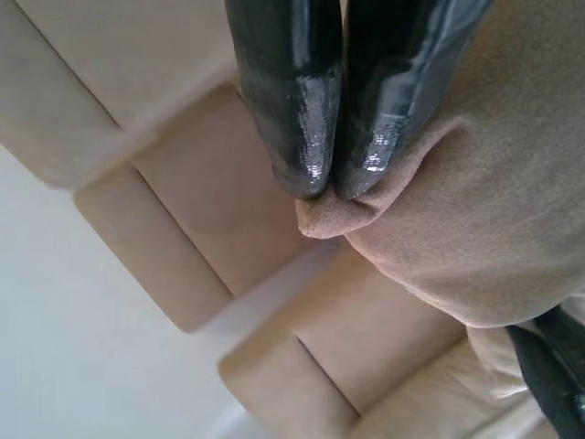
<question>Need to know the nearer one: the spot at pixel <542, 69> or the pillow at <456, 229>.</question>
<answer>I'd say the spot at pixel <542, 69>.</answer>
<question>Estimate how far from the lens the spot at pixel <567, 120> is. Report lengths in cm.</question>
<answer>Its depth is about 9.1 cm.</answer>
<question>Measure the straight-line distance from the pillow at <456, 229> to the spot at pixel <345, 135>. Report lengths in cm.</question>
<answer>Somewhere around 6.4 cm.</answer>
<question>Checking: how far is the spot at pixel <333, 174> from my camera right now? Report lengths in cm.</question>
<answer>About 8.8 cm from the camera.</answer>
